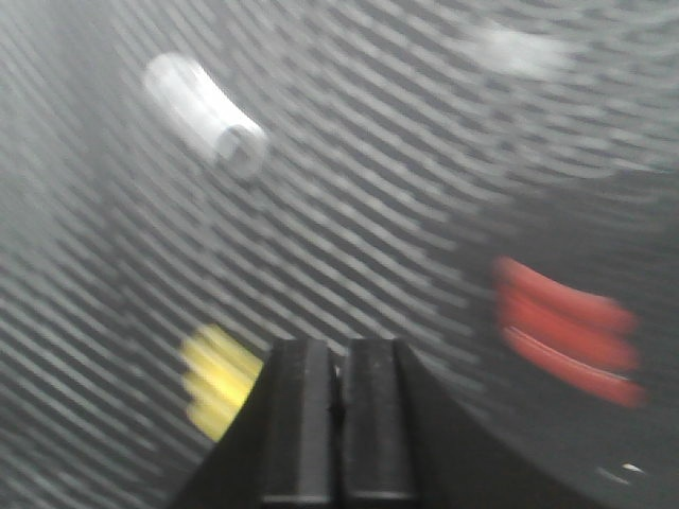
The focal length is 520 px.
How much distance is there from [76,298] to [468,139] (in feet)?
0.795

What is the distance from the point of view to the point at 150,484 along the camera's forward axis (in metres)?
0.313

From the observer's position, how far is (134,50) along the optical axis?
11.85 inches

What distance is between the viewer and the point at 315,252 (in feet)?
0.981

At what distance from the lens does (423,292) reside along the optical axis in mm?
297

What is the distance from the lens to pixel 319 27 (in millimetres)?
293

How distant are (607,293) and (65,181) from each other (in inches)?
12.35

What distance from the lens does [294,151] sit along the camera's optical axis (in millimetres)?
296

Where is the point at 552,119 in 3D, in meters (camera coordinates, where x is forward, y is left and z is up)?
(0.286, -0.116, 0.064)

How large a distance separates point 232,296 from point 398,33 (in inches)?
6.87

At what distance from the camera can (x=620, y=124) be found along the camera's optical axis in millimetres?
285

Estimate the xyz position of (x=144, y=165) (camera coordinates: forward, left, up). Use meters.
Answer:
(0.303, 0.111, 0.041)

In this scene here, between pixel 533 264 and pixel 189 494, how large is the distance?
26.4cm

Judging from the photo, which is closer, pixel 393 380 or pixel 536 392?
pixel 393 380

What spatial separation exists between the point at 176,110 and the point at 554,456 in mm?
293

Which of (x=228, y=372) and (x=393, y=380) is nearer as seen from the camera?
(x=393, y=380)

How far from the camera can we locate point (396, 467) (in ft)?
0.235

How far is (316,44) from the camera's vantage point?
11.54 inches

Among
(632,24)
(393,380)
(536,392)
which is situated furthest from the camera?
(536,392)

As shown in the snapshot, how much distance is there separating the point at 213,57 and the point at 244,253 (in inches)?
4.42

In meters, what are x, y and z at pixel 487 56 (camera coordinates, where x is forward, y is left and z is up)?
(0.287, -0.081, 0.098)

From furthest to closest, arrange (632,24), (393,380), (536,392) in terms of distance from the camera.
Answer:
(536,392) → (632,24) → (393,380)

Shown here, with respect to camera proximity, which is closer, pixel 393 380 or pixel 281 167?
pixel 393 380
